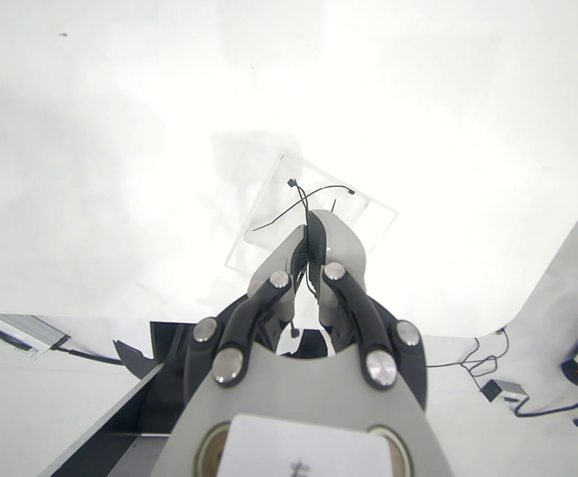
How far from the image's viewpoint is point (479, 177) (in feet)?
0.590

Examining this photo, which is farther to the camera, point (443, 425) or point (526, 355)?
point (443, 425)

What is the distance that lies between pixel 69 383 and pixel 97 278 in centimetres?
161.7

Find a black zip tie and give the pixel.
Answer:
(291, 181)

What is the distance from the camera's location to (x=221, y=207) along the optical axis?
0.172 metres

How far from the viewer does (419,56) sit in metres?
0.144

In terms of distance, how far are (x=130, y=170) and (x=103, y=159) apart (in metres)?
0.019

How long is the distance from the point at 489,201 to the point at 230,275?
0.256 m

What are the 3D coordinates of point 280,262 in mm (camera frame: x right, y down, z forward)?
(-13, 19, 98)

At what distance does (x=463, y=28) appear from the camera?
0.140 meters

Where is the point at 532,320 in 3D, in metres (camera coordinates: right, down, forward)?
(1.383, 0.593, 1.229)

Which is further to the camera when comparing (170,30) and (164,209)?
(164,209)

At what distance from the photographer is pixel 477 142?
0.169 m

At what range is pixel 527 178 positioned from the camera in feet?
0.602

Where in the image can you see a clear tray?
(375, 212)

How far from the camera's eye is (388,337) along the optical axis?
0.065 meters

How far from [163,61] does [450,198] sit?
0.250 m

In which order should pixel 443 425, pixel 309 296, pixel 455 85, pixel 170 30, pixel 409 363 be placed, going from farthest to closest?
pixel 443 425
pixel 309 296
pixel 455 85
pixel 170 30
pixel 409 363

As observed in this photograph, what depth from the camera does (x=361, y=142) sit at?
0.162m
